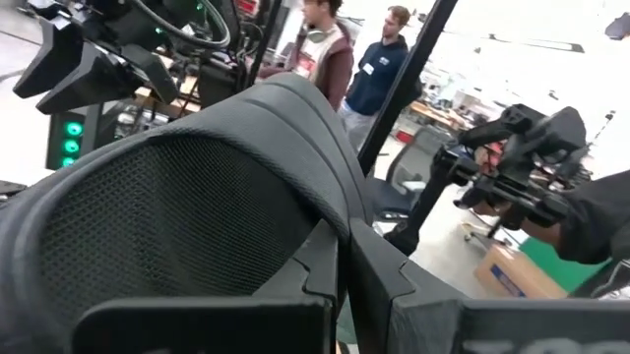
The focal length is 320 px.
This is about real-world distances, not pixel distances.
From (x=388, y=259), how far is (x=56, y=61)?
415 millimetres

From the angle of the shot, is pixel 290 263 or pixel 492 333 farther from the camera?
pixel 290 263

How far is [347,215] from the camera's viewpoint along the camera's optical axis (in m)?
0.11

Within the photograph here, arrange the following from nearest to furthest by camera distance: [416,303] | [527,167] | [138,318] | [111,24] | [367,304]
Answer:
1. [138,318]
2. [416,303]
3. [367,304]
4. [111,24]
5. [527,167]

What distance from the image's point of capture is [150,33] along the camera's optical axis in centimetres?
34.0

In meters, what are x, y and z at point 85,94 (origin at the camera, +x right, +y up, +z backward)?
(-0.242, 0.088, -0.328)

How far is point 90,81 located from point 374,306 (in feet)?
1.23

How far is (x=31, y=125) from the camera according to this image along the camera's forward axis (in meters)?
2.50

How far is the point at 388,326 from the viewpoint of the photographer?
0.205 ft

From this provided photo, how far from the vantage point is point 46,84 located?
34.2 cm

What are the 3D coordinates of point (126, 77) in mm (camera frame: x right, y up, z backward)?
(-207, 111, -344)

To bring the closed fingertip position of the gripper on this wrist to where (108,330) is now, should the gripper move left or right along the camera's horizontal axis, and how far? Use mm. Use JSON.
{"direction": "left", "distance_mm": 33}

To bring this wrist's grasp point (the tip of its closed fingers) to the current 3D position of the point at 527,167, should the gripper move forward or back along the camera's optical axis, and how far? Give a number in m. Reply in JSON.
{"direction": "forward", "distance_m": 0.392}

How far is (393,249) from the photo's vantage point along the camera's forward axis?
0.08 m

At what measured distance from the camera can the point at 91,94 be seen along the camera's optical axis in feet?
1.09

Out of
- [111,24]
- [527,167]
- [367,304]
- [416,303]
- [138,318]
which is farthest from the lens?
[527,167]

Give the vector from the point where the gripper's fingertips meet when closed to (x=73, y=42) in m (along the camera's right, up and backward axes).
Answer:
(-0.266, 0.162, -0.220)

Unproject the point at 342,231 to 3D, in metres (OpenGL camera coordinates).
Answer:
(0.007, -0.015, -0.091)

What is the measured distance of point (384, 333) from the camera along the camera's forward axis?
2.55 inches

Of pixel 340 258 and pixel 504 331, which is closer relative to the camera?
pixel 504 331

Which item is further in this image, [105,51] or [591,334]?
[105,51]

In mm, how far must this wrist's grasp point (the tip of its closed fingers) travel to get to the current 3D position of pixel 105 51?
355

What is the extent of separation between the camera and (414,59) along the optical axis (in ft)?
2.13

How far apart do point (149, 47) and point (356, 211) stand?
0.34m

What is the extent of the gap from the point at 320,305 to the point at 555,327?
27 mm

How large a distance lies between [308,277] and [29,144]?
3.08 meters
